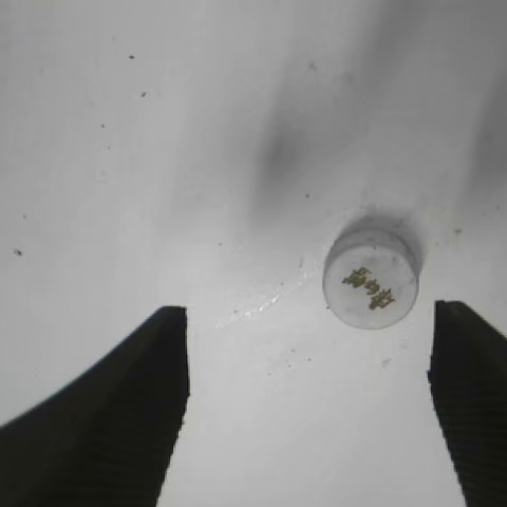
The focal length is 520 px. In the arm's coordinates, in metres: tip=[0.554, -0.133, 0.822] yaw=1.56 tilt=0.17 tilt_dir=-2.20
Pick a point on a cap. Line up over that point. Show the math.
Cap: at (371, 280)
Spot straight below the gripper: (325, 282)
Offset right in the picture ≈ 0.014 m
Offset up in the picture ≈ 0.001 m
Picture right, in the arm's axes = (cos(yaw), sin(yaw)) = (cos(1.56), sin(1.56)) = (0.011, 1.000)
Picture up, in the arm's axes = (-sin(yaw), cos(yaw)) = (-1.000, 0.011)
Move = offset right · picture right + offset up · picture up = 0.014 · (0.011, 1.000) + 0.001 · (-1.000, 0.011) = (-0.001, 0.014) m
Target = tip + move = (0.554, -0.133) + (-0.001, 0.014) = (0.553, -0.119) m
Distance to move = √((-0.001)² + 0.014²) = 0.014 m
Lined up before the move (within 0.02 m)? 0.014 < 0.02, so yes
